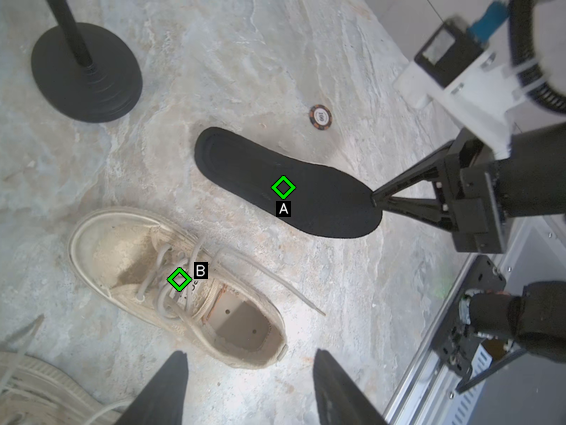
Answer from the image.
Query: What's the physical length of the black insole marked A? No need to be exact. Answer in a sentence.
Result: I'd guess 24 cm.
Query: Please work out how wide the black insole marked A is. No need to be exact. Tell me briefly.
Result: 8 cm
